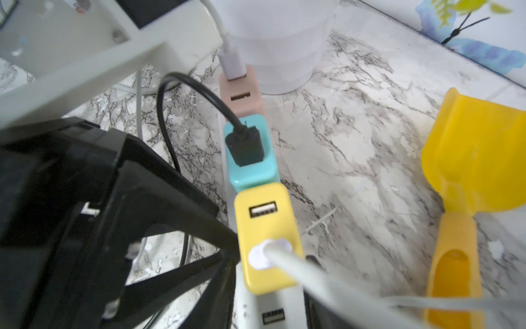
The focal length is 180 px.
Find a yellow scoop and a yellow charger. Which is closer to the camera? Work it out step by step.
Yellow scoop: pixel (474, 153), depth ≈ 14.6 cm
Yellow charger: pixel (265, 220), depth ≈ 9.1 cm
Depths: 9.1 < 14.6
Closer: yellow charger
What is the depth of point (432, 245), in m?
0.129
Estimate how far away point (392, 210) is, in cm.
14.2
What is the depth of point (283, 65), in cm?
17.3
